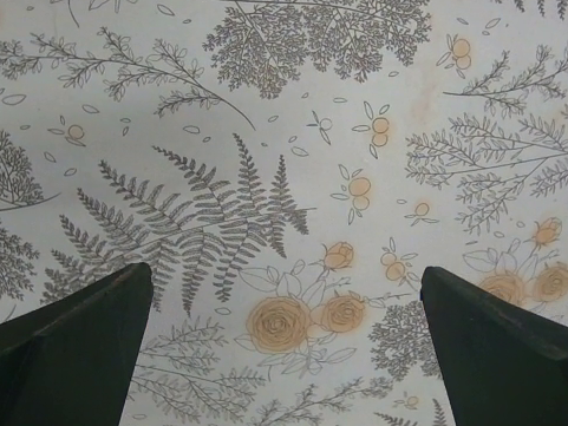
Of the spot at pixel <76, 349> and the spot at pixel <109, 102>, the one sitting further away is the spot at pixel <109, 102>.
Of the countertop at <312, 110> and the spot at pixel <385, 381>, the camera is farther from the spot at pixel <385, 381>.
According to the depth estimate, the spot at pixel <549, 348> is 80 millimeters from the camera.
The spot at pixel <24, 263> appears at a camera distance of 255 millimeters.
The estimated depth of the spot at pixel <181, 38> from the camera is 234 millimeters.
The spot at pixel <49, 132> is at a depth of 238 millimeters.
